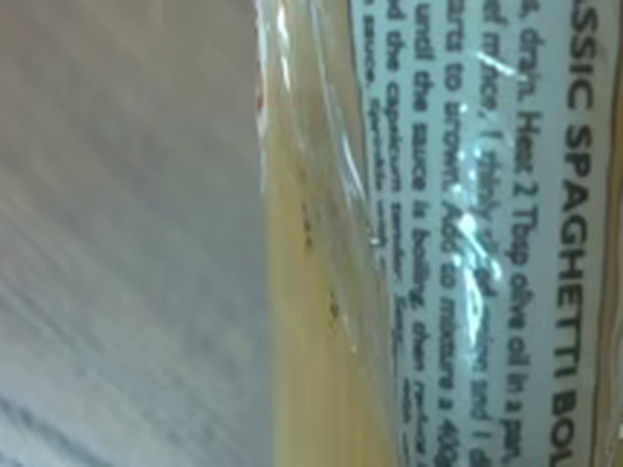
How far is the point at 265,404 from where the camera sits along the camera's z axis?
20.8 centimetres

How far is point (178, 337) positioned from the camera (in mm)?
210

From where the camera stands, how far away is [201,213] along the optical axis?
207 mm

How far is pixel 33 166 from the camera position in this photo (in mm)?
213

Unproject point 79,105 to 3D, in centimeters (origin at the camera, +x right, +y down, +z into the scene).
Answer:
(-4.6, -2.6, 21.1)

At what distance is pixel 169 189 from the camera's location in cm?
20.8

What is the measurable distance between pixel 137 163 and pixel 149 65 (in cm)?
2.1

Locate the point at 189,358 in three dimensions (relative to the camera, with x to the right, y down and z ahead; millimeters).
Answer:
(-24, 27, 210)

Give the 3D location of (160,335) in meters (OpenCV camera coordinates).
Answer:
(-0.030, 0.022, 0.210)

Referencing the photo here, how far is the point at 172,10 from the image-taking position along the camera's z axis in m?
0.206

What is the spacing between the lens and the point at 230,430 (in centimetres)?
20.9

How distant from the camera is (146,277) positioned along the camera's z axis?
0.210 meters

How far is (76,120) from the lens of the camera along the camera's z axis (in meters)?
0.211
